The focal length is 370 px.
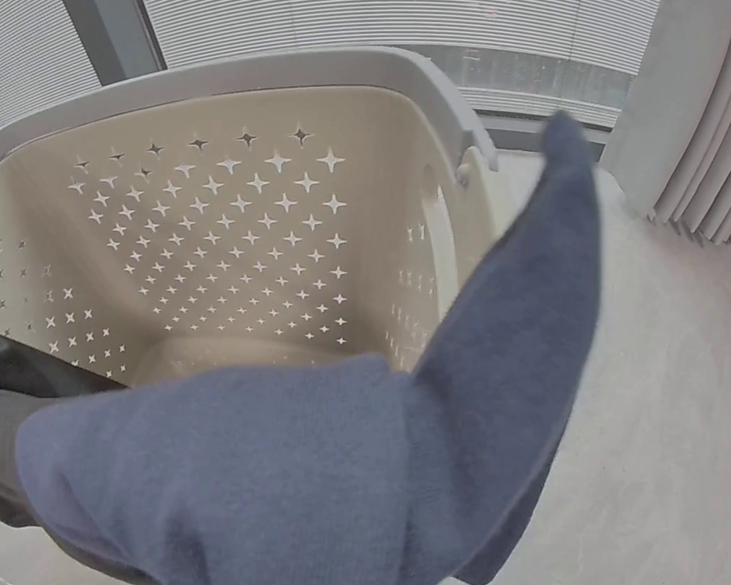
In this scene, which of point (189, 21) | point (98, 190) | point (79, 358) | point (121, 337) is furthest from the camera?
point (189, 21)

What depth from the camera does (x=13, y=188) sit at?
23.2 cm

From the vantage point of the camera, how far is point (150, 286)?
0.386 meters

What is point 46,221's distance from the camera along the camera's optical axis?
0.272 meters

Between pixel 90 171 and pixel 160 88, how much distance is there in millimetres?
113

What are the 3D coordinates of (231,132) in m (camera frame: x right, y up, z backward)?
(-0.093, 0.121, -0.253)

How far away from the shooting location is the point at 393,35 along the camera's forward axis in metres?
0.716

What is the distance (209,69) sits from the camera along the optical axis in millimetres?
217

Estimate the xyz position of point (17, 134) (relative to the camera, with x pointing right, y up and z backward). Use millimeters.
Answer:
(-285, 154, -216)

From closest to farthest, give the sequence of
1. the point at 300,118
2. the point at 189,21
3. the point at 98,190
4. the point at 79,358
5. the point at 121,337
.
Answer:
1. the point at 300,118
2. the point at 98,190
3. the point at 79,358
4. the point at 121,337
5. the point at 189,21

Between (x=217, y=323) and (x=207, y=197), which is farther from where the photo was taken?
(x=217, y=323)

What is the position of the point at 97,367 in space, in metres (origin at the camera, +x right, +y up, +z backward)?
(-0.317, -0.084, -0.356)

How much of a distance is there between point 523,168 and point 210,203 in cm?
70.5

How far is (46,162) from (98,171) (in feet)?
0.170

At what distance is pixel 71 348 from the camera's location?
0.314 m

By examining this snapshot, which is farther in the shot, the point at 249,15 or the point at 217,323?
the point at 249,15

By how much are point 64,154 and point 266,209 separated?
192 millimetres

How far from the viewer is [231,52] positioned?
0.711m

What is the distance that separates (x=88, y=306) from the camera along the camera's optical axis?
1.121ft

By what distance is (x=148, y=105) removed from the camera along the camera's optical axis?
0.761 ft

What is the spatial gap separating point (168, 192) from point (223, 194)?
53 millimetres

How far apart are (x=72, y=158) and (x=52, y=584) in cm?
49.1

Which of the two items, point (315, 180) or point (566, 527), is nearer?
point (315, 180)
